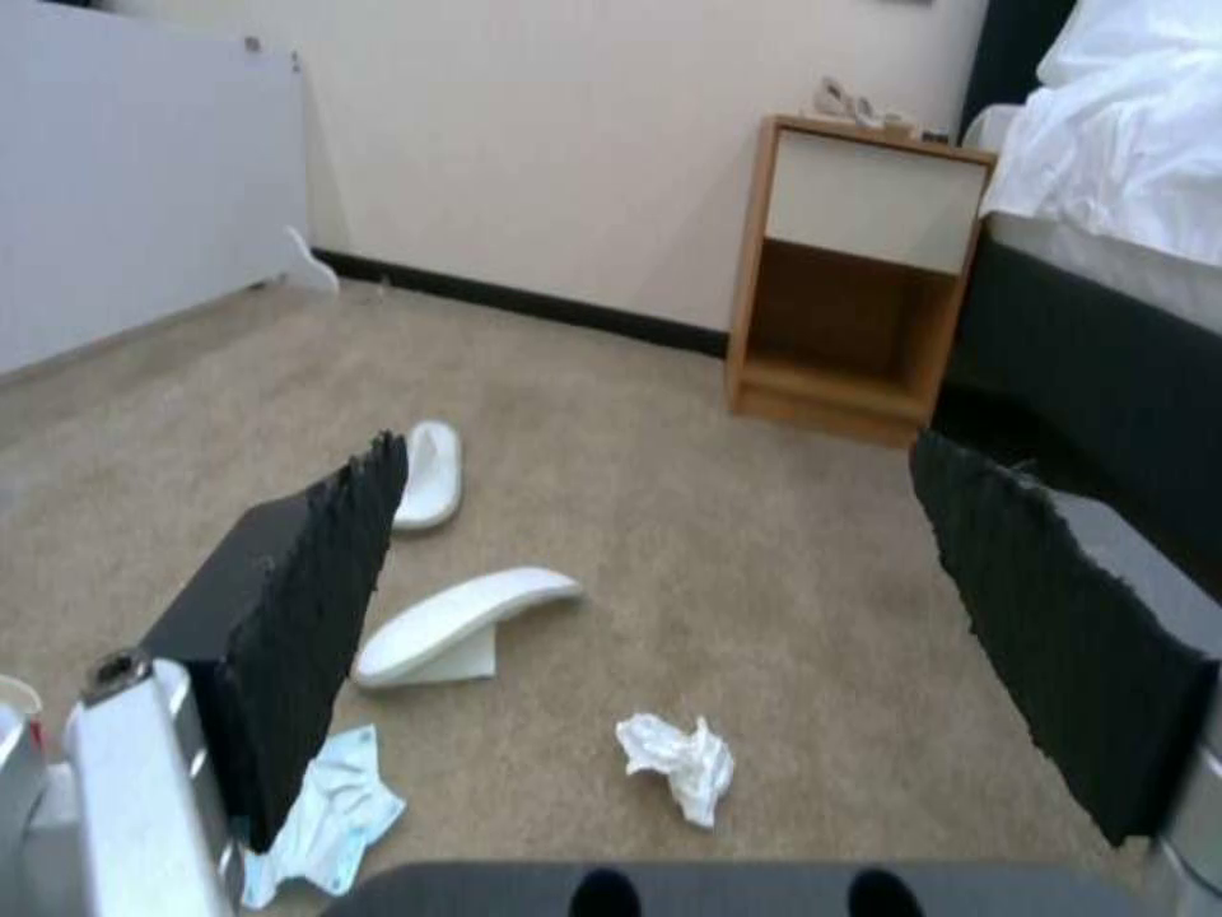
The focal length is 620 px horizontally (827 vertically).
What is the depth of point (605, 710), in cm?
62.6
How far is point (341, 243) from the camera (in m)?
1.653
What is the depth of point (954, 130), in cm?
137.9
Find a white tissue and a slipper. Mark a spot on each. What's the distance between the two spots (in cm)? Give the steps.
White tissue: pixel (677, 762), depth: about 54.9 cm
Slipper: pixel (460, 619), depth: about 62.6 cm
Gap in the image plane: about 22.6 cm
Depth gap = 62.6 - 54.9 = 7.7 cm
Distance = sqrt(gap in the image plane^2 + depth gap^2) = sqrt(22.6^2 + 7.7^2) = 23.9 cm
